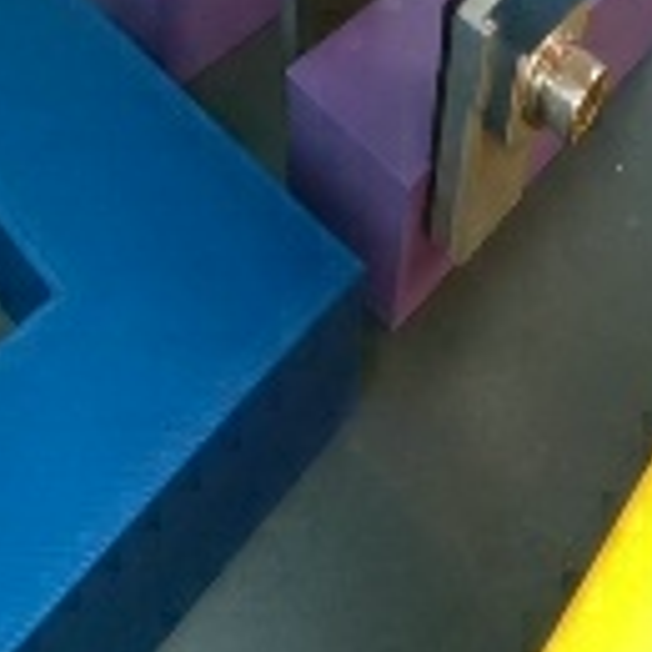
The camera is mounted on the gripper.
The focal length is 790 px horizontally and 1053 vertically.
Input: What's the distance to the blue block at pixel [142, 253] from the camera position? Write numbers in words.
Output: Twelve centimetres.
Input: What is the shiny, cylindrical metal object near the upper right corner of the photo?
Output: A metal bolt
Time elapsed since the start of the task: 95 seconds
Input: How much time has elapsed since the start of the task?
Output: The elapsed time is 95 seconds.
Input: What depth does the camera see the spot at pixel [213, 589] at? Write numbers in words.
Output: Thirteen centimetres.
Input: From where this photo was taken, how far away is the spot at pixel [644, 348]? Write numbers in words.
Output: Fifteen centimetres.
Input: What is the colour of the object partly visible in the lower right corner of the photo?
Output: Bright yellow
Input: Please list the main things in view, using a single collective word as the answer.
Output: Blocks
